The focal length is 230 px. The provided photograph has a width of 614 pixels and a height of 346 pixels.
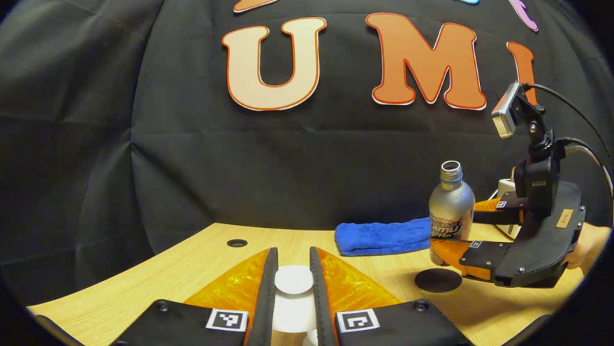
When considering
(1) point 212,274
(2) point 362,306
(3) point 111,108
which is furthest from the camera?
(3) point 111,108

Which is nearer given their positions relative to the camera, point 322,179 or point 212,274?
point 212,274

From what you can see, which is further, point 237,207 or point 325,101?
point 237,207

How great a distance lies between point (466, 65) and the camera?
453 mm

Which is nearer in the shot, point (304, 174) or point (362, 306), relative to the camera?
point (362, 306)

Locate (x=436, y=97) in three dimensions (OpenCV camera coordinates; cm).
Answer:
(35.8, -22.3, 50.4)

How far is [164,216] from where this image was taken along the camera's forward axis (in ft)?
2.17

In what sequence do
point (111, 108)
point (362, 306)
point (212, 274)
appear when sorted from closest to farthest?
point (362, 306), point (212, 274), point (111, 108)

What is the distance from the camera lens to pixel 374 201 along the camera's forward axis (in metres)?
0.62

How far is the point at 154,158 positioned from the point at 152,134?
89mm

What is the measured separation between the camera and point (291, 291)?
99 millimetres

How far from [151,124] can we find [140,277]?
538 mm

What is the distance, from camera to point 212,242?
1.833 ft

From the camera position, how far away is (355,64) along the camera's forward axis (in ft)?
1.74

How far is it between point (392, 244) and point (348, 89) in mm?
464

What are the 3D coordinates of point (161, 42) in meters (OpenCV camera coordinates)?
(-0.511, -0.514, 0.534)

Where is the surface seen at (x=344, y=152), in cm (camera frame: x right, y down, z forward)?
(10.3, -6.3, 59.9)

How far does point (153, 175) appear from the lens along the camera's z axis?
24.22 inches

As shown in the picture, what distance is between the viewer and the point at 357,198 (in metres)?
0.63

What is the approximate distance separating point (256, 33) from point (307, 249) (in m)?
0.72

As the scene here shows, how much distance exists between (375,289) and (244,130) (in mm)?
602

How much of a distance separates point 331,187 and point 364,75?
367mm

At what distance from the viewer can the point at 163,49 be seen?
541mm
